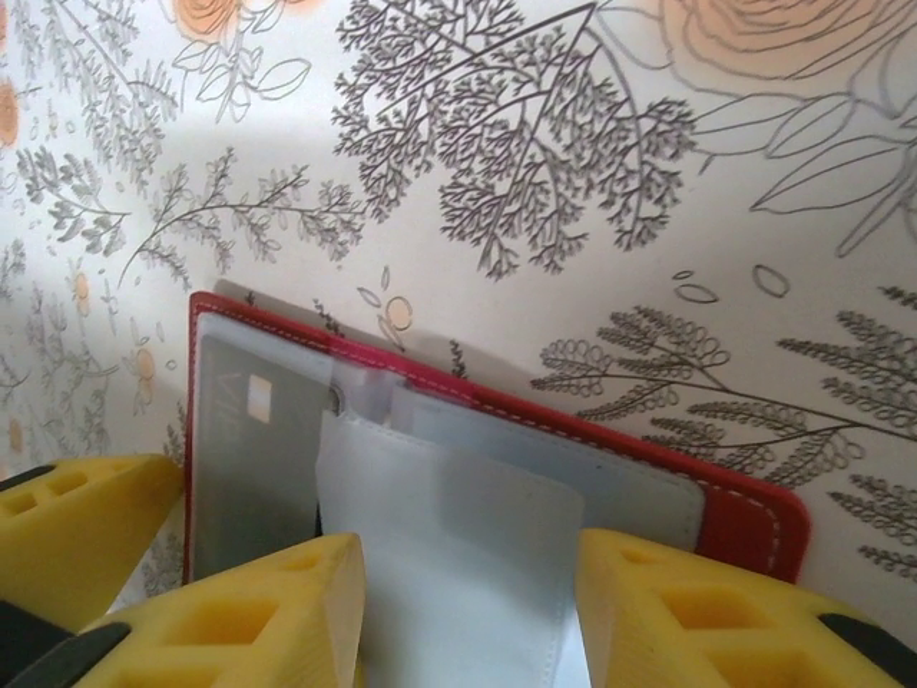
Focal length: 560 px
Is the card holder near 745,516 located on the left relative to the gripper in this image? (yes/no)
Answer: no
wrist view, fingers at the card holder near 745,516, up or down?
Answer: up
